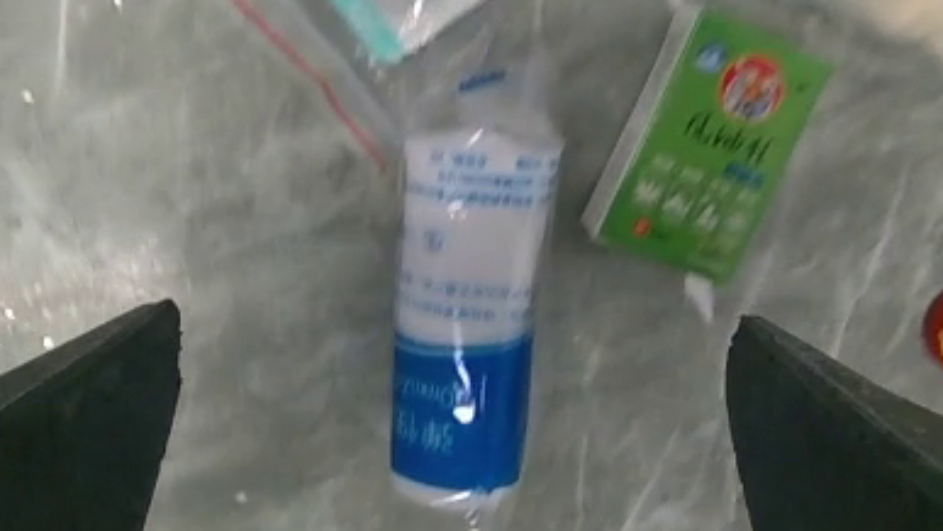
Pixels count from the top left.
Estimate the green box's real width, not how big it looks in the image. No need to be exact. 4 cm.
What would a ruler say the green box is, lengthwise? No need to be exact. 6 cm.
